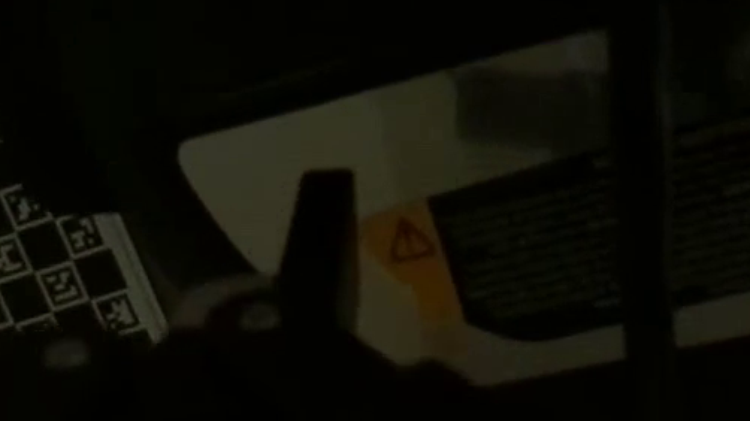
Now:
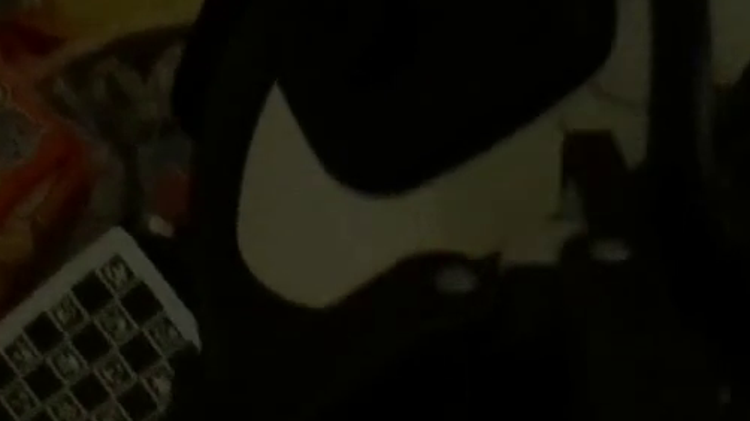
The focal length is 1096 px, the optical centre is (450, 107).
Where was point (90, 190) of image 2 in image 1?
out of view
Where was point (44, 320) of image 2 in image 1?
out of view
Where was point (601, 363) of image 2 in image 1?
on the gripper
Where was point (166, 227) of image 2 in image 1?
out of view
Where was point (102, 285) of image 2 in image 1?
out of view
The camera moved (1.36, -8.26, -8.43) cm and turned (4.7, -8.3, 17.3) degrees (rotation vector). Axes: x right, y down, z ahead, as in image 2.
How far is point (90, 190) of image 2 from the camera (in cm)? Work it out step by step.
Same point in image 1: out of view, so can't triangulate
Depth by eye ≈ 58.7 cm
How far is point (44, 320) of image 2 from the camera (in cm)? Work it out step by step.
Same point in image 1: out of view, so can't triangulate
Depth by eye ≈ 59.5 cm
